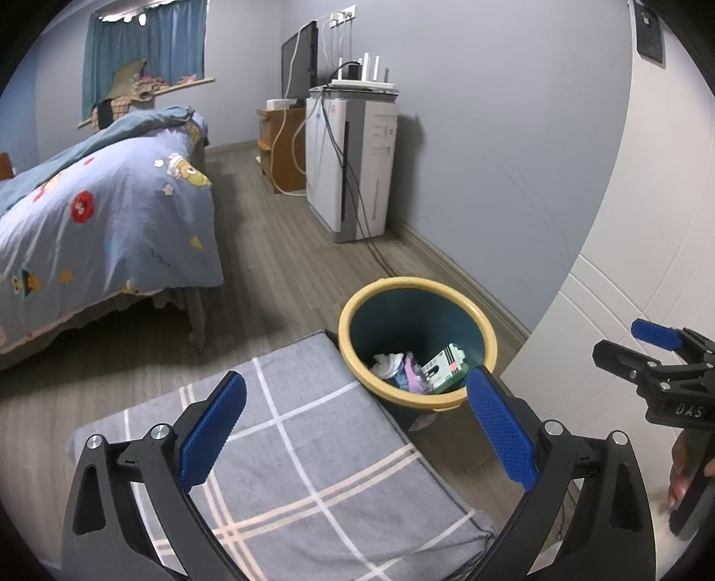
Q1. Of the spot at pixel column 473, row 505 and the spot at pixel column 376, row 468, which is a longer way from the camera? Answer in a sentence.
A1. Between the spot at pixel column 473, row 505 and the spot at pixel column 376, row 468, the more distant from the lens is the spot at pixel column 473, row 505.

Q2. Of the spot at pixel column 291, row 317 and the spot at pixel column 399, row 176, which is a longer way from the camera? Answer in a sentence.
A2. Between the spot at pixel column 291, row 317 and the spot at pixel column 399, row 176, the more distant from the lens is the spot at pixel column 399, row 176.

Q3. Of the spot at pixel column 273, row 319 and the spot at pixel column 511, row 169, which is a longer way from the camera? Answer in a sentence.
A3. Between the spot at pixel column 273, row 319 and the spot at pixel column 511, row 169, the more distant from the lens is the spot at pixel column 273, row 319.

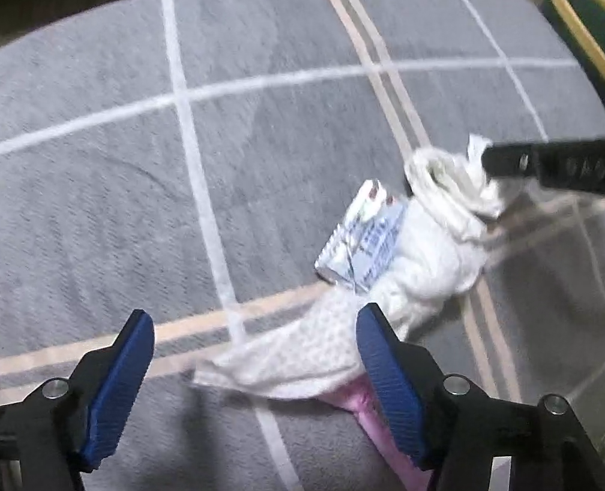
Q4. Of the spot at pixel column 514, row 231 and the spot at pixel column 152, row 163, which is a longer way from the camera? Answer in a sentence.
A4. Between the spot at pixel column 514, row 231 and the spot at pixel column 152, row 163, the more distant from the lens is the spot at pixel column 514, row 231.

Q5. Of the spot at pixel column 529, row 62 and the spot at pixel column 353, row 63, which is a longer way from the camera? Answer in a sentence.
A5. Between the spot at pixel column 529, row 62 and the spot at pixel column 353, row 63, the more distant from the lens is the spot at pixel column 529, row 62.

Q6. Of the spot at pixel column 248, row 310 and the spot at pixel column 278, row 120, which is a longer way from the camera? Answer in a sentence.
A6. Between the spot at pixel column 248, row 310 and the spot at pixel column 278, row 120, the more distant from the lens is the spot at pixel column 278, row 120.

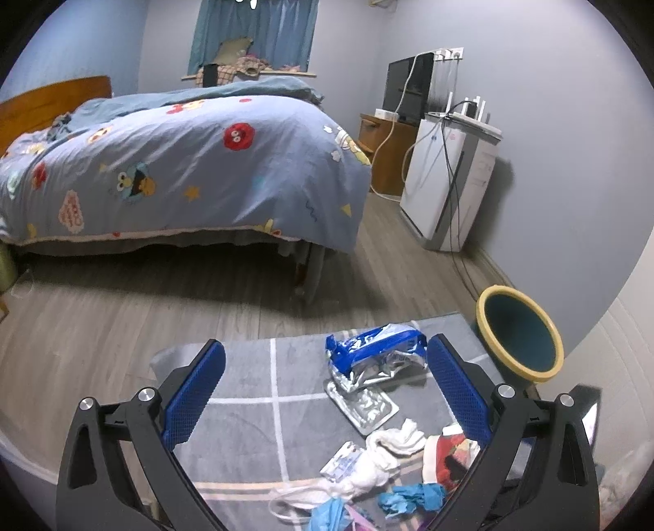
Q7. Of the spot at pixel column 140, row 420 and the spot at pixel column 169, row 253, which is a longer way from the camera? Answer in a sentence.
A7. Between the spot at pixel column 140, row 420 and the spot at pixel column 169, row 253, the more distant from the lens is the spot at pixel column 169, row 253.

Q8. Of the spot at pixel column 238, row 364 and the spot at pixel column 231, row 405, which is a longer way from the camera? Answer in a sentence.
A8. Between the spot at pixel column 238, row 364 and the spot at pixel column 231, row 405, the more distant from the lens is the spot at pixel column 238, row 364.

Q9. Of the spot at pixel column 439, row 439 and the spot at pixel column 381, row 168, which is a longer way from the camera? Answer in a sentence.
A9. Between the spot at pixel column 439, row 439 and the spot at pixel column 381, row 168, the more distant from the lens is the spot at pixel column 381, row 168.

